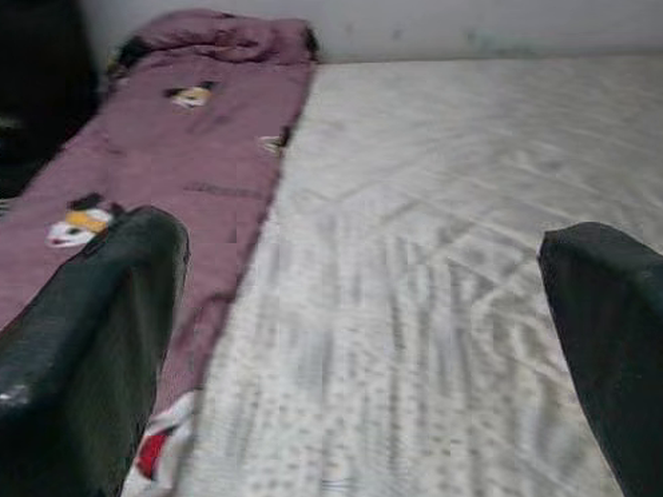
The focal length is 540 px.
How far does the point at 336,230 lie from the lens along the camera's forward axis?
783mm

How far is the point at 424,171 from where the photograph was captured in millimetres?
899

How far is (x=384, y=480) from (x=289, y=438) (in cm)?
9.6

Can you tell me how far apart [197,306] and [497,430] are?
0.35m

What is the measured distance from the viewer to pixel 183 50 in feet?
4.20

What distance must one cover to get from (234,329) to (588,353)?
577mm

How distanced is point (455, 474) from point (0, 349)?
487 mm

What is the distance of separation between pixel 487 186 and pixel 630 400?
0.81 meters

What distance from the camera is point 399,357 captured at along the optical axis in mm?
594

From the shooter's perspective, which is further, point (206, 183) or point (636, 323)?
point (206, 183)

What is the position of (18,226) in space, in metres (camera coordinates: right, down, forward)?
(-0.476, -0.034, 0.817)

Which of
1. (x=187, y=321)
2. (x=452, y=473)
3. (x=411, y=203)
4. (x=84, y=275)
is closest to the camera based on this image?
(x=84, y=275)

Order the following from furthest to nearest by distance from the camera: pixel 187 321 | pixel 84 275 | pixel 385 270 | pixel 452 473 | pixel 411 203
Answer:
1. pixel 411 203
2. pixel 385 270
3. pixel 187 321
4. pixel 452 473
5. pixel 84 275

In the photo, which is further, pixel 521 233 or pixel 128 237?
pixel 521 233

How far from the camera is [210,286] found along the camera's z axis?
66.4cm

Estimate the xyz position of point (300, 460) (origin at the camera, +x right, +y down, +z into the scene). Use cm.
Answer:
(-2.9, 19.2, 50.7)

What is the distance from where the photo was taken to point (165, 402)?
528 millimetres

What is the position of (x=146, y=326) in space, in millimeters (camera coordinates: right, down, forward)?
(-27, 11, 80)

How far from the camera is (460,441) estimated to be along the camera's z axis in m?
0.51

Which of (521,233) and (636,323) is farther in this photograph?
(521,233)

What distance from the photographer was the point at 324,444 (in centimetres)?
51.8

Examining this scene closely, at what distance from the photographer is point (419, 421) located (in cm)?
53.1

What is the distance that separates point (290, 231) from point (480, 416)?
1.222 ft
